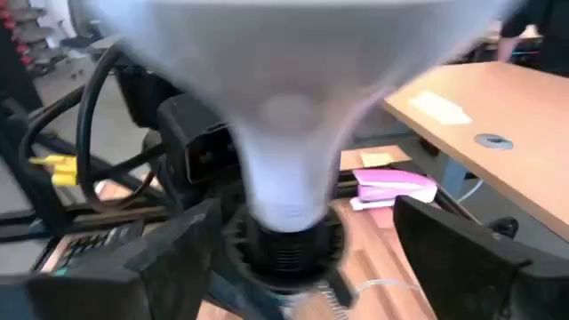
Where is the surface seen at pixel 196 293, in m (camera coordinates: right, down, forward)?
(-0.024, 0.038, 0.080)

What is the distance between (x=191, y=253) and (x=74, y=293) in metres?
0.037

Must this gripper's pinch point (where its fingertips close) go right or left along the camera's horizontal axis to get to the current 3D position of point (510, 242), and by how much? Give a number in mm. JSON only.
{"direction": "right", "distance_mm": 43}

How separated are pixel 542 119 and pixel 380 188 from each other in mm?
490

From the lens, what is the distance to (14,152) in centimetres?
41.7

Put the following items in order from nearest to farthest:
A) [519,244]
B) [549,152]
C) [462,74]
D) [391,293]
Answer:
[519,244]
[391,293]
[549,152]
[462,74]

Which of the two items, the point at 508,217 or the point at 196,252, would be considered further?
the point at 508,217

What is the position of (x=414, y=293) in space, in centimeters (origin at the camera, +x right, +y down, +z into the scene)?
(18.4, 19.0, 39.9)

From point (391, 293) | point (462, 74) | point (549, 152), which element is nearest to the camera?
point (391, 293)

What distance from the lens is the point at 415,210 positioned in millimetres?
90

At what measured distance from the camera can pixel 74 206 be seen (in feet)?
1.705

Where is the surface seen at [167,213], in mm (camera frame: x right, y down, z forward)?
(-217, 103, 533)

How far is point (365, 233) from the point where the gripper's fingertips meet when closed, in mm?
421

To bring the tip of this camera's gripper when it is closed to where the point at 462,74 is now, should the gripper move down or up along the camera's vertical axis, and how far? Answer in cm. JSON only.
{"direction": "up", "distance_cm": 31.2}

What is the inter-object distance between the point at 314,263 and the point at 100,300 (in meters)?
0.121

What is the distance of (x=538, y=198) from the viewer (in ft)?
1.493

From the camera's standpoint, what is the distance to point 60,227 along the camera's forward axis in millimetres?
498

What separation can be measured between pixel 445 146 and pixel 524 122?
233mm

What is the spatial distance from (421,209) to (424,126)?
2.170 feet

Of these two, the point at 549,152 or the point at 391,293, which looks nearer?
the point at 391,293

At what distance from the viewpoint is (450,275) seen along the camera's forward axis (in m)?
0.076

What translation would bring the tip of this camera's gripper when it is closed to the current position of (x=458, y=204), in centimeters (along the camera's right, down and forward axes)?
(30.4, 6.5, 40.3)

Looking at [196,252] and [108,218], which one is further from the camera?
[108,218]

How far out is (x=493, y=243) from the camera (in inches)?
2.60

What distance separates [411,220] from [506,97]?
936 millimetres

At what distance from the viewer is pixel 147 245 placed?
0.067m

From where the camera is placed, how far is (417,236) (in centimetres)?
9.0
